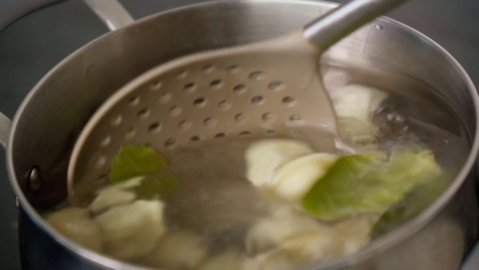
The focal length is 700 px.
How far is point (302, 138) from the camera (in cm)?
35.1
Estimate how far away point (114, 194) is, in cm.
31.5
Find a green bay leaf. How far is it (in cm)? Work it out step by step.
Location: (368, 184)
Edge pixels: (302, 205), (435, 162)
Apparent span = sqrt((435 - 302)^2 + (205 - 162)^2) = 140 px
Real span ≈ 6.0 cm
Depth = focal length * real span / apparent span = 700 * 6.0 / 140 = 30.0 cm
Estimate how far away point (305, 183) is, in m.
0.310
